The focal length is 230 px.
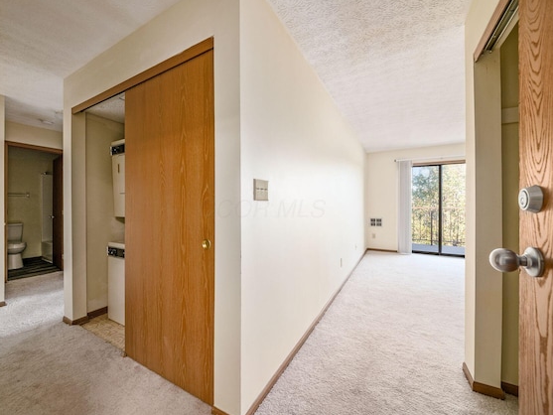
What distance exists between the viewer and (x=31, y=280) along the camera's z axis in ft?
11.1

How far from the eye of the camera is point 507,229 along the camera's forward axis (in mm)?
1480

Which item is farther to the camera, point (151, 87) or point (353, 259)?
point (353, 259)

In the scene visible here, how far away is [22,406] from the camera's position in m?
1.26

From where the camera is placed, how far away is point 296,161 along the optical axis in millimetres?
1867

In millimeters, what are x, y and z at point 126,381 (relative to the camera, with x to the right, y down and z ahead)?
(-1010, 1168, 1500)

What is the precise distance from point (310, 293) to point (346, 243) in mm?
1740

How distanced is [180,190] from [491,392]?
227 centimetres

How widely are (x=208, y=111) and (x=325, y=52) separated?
128cm

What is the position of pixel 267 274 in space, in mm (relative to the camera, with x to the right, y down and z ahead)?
(-63, 417, 1451)

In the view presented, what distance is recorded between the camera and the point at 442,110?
3.39m

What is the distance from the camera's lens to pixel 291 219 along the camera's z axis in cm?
179

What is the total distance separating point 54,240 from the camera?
14.2 feet

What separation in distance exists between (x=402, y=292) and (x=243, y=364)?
107 inches

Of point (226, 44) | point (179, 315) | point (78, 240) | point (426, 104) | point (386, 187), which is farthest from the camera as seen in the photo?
point (386, 187)

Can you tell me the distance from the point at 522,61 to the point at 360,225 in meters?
4.61

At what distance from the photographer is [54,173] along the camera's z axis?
449 centimetres

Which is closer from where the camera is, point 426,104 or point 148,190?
point 148,190

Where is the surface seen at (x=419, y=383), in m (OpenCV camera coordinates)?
(0.93, 1.16, 1.60)

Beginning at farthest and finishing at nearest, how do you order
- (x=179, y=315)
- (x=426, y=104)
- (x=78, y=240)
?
(x=426, y=104) > (x=78, y=240) > (x=179, y=315)

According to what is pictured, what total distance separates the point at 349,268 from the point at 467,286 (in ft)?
7.49

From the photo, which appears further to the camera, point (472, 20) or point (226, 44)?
point (472, 20)

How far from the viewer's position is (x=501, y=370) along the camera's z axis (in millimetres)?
1523
